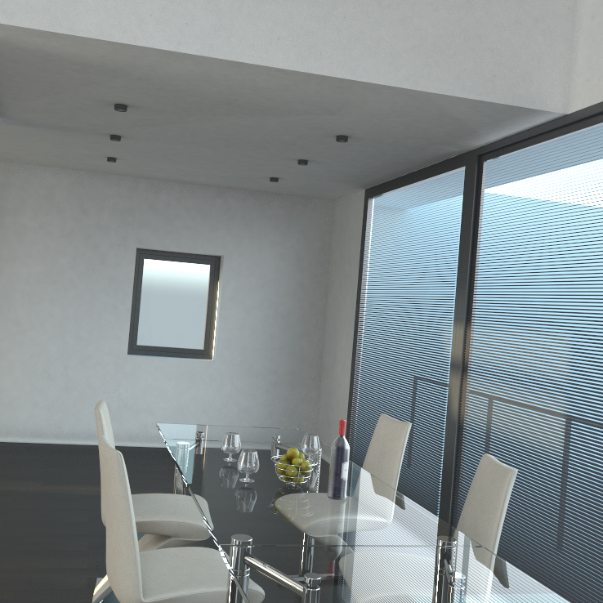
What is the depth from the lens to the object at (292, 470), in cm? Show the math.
Edge pixels: (275, 469), (314, 469)
Physical span across the view ≈ 17.1 cm
Apparent span = 314 - 275 = 39 px
Focal length ≈ 720 px
Depth = focal length × physical span / apparent span = 720 × 17.1 / 39 = 315.7 cm
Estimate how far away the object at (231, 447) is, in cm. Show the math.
Edge pixels: (231, 431), (231, 462)
Physical span across the view ≈ 15.1 cm
Apparent span = 462 - 431 = 31 px
Depth = focal length × physical span / apparent span = 720 × 15.1 / 31 = 350.7 cm
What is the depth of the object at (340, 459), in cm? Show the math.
Edge pixels: (343, 419), (337, 499)
Physical span across the view ≈ 33.7 cm
Apparent span = √((343 - 337)² + (499 - 419)²) = 80 px
Depth = focal length × physical span / apparent span = 720 × 33.7 / 80 = 303.3 cm
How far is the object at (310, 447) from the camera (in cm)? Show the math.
Edge pixels: (312, 434), (312, 463)
Physical span across the view ≈ 15.4 cm
Apparent span = 463 - 434 = 29 px
Depth = focal length × physical span / apparent span = 720 × 15.4 / 29 = 382.3 cm
